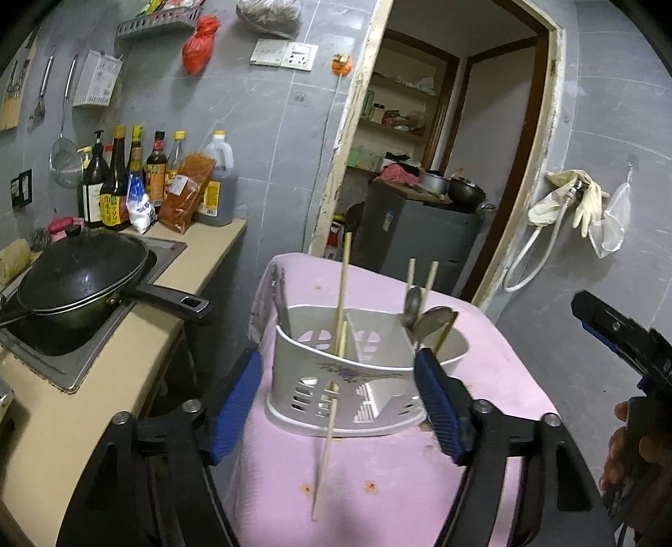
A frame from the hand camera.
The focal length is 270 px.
1. Range to pixel (x=503, y=87)? I need it in mm.
Somewhere near 1040 mm.
2. Range to pixel (x=418, y=484)? I need it in mm.
Somewhere near 200 mm.
3. Range to the pink-covered table near (x=376, y=503)? I need it in mm.
Somewhere near 178 mm.
4. Range to pixel (x=326, y=126)? I need it in mm.
Somewhere near 653 mm.
5. Range to pixel (x=433, y=413)? I need it in mm.
Somewhere near 81 mm.
6. Range to pixel (x=353, y=130)? I need it in mm.
Somewhere near 690 mm.
7. How long would a straight line from pixel (x=418, y=484) to the pink-covered table near (x=376, y=503) be? I need it in mm.
About 52 mm apart.
